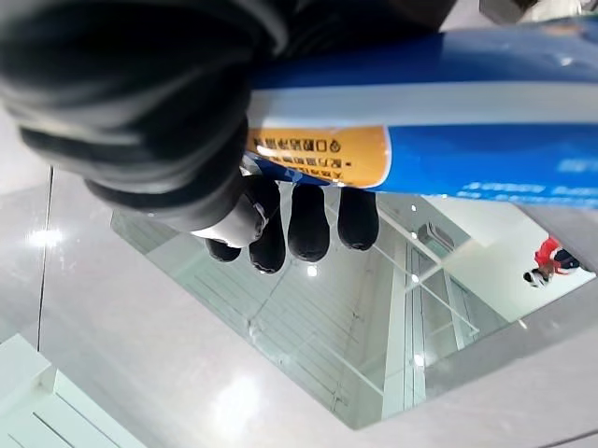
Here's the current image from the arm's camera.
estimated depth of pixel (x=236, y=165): 0.080 m.
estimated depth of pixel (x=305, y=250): 0.137 m.
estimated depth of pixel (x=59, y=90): 0.048 m.
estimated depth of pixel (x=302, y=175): 0.095 m.
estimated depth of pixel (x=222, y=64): 0.062 m.
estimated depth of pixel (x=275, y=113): 0.078 m.
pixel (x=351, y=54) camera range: 0.068 m.
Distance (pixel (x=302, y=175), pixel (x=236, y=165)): 0.024 m.
